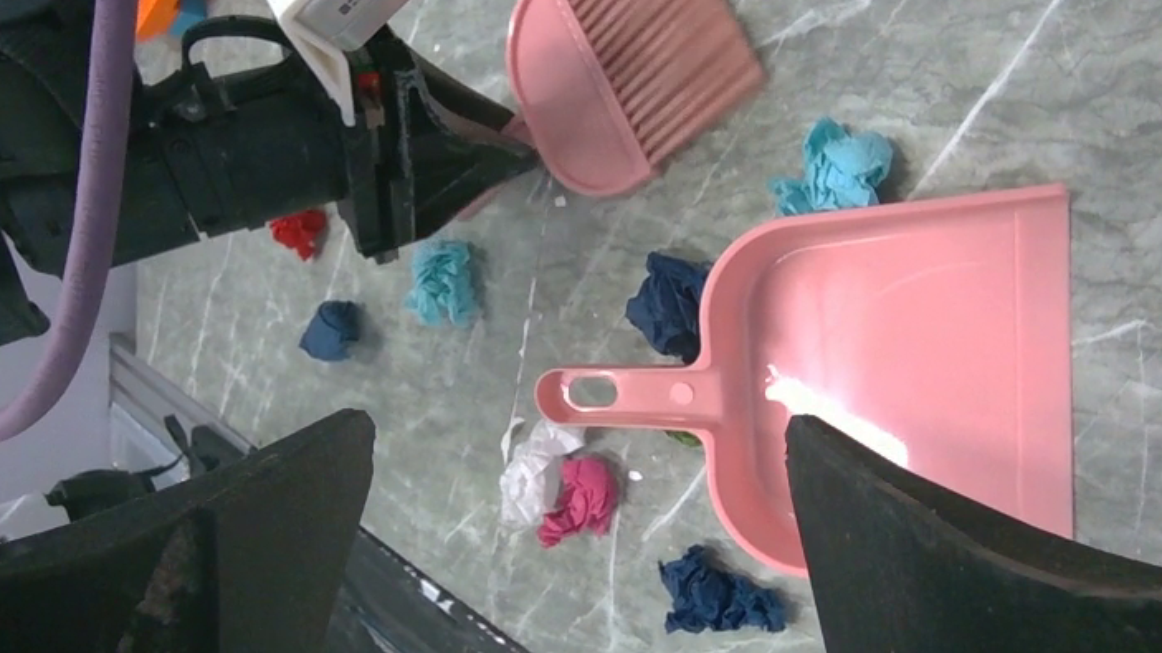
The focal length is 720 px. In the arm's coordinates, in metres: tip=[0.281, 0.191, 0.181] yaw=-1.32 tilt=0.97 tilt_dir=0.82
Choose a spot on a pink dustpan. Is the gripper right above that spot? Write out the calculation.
Pink dustpan: pixel (885, 309)
Spot straight below the gripper: (855, 348)
Gap right in the picture ≈ 0.010 m
Gap up in the picture ≈ 0.016 m
Picture right, in the arm's axes = (cos(yaw), sin(yaw)) = (cos(-1.32), sin(-1.32)) = (0.248, -0.969)
Picture up, in the arm's axes = (-sin(yaw), cos(yaw)) = (0.969, 0.248)
Move = gap right * picture right + gap up * picture up = 0.010 * (0.248, -0.969) + 0.016 * (0.969, 0.248) = (0.018, -0.006) m
Target = tip + move = (0.281, 0.191) + (0.018, -0.006) = (0.299, 0.185) m
Length of the move = sqrt(0.018^2 + (-0.006)^2) = 0.019 m
Lined up (within 0.02 m)? 0.019 < 0.02, so yes
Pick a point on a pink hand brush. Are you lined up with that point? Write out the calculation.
Pink hand brush: pixel (632, 57)
Spot straight below the gripper: (855, 348)
Gap right in the picture ≈ -0.103 m
Gap up in the picture ≈ 0.126 m
Picture right, in the arm's axes = (cos(yaw), sin(yaw)) = (cos(-1.32), sin(-1.32)) = (0.248, -0.969)
Picture up, in the arm's axes = (-sin(yaw), cos(yaw)) = (0.969, 0.248)
Move = gap right * picture right + gap up * picture up = -0.103 * (0.248, -0.969) + 0.126 * (0.969, 0.248) = (0.097, 0.131) m
Target = tip + move = (0.281, 0.191) + (0.097, 0.131) = (0.378, 0.322) m
Length of the move = sqrt(0.097^2 + 0.131^2) = 0.163 m
Lined up (within 0.02 m)? 0.163 >= 0.02, so no
